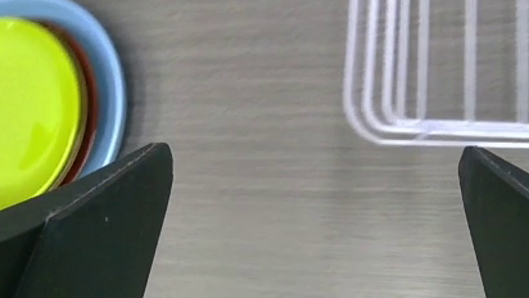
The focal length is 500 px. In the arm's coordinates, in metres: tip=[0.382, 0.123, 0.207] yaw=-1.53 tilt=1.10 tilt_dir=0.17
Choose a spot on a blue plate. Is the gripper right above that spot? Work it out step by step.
Blue plate: pixel (35, 5)
Spot straight below the gripper: (391, 185)
Gap right in the picture ≈ -0.271 m
Gap up in the picture ≈ 0.137 m
Picture right, in the arm's axes = (cos(yaw), sin(yaw)) = (cos(-1.53), sin(-1.53)) = (0.041, -0.999)
Picture up, in the arm's axes = (-sin(yaw), cos(yaw)) = (0.999, 0.041)
Move = gap right × picture right + gap up × picture up = -0.271 × (0.041, -0.999) + 0.137 × (0.999, 0.041) = (0.126, 0.276) m
Target = tip + move = (0.382, 0.123) + (0.126, 0.276) = (0.508, 0.399) m
Distance to move = √(0.126² + 0.276²) = 0.303 m
Lined up (within 0.02 m)? 0.303 ≥ 0.02, so no
